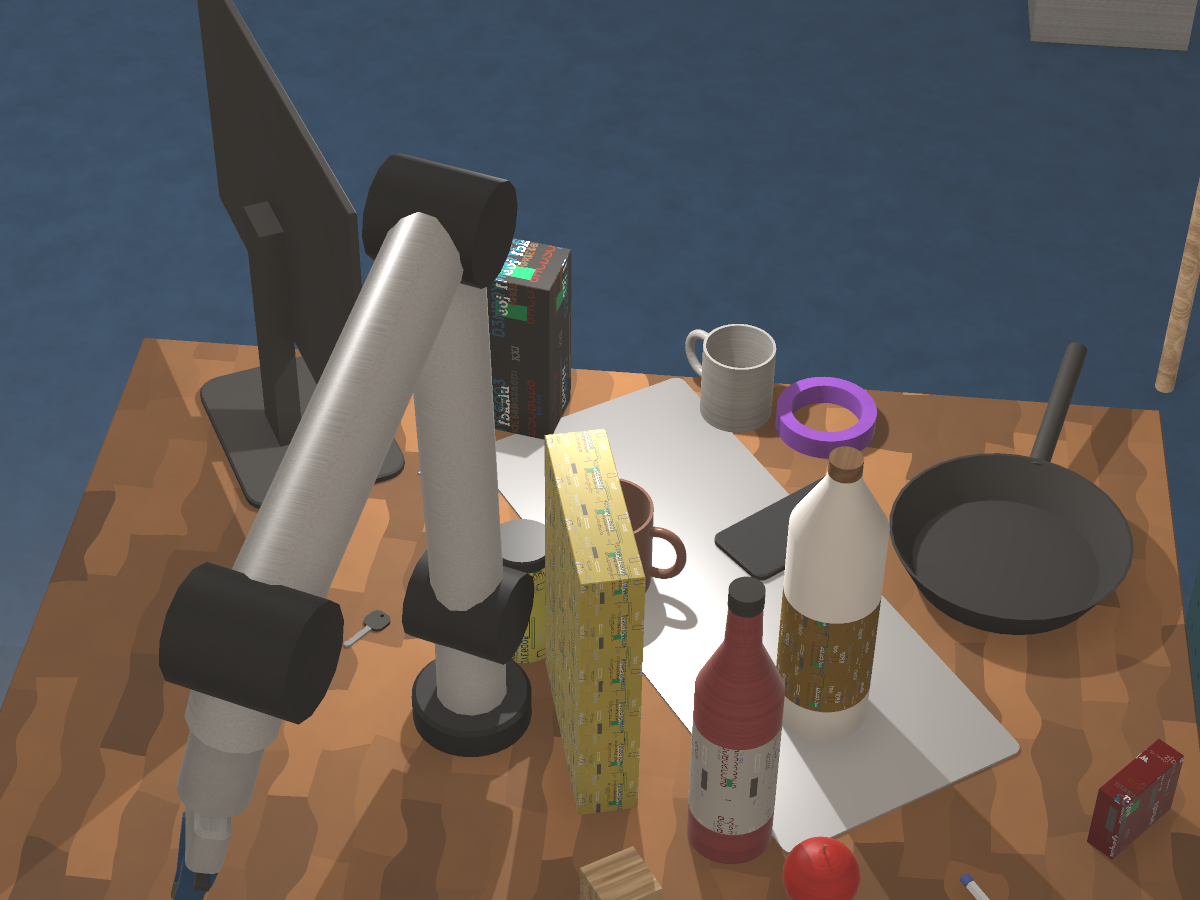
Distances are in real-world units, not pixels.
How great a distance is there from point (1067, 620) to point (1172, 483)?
118.5cm

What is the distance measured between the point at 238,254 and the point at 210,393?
1.279 m

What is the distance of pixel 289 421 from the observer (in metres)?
2.483

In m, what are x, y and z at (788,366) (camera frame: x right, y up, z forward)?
(0.285, 0.126, 3.612)

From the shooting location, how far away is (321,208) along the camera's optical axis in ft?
7.071

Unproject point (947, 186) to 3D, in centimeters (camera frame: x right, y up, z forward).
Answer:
(57.7, 43.7, 397.2)

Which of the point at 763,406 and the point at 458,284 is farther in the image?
the point at 763,406

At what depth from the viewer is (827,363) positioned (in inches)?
142.48

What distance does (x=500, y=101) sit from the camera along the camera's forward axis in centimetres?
414.8

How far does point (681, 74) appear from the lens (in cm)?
422.0

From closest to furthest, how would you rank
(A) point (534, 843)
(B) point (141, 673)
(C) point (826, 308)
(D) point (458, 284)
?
1. (D) point (458, 284)
2. (A) point (534, 843)
3. (B) point (141, 673)
4. (C) point (826, 308)

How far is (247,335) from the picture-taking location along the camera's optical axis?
3.652m

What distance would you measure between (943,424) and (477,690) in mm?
663

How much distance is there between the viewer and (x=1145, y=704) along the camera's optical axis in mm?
2254

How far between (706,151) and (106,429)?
3.800 ft

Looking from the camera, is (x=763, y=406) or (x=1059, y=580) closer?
(x=1059, y=580)

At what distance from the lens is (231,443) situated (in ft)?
8.210
